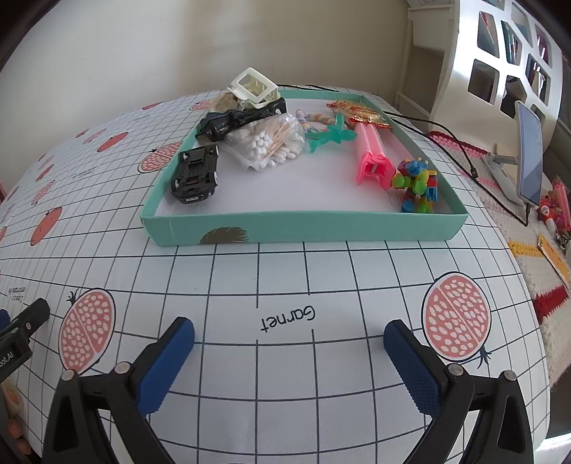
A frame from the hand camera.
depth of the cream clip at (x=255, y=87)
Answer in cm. 22.5 centimetres
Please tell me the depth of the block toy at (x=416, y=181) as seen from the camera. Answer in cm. 14.8 centimetres
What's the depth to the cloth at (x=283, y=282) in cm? 13.1 centimetres
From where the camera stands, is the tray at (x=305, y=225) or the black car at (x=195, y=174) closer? The tray
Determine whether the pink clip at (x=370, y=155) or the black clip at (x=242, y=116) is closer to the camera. The pink clip
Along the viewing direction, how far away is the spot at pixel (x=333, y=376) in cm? 9.4 centimetres
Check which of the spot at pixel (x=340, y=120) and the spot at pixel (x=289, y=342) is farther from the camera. The spot at pixel (x=340, y=120)
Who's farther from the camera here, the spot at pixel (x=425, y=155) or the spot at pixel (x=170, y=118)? The spot at pixel (x=170, y=118)
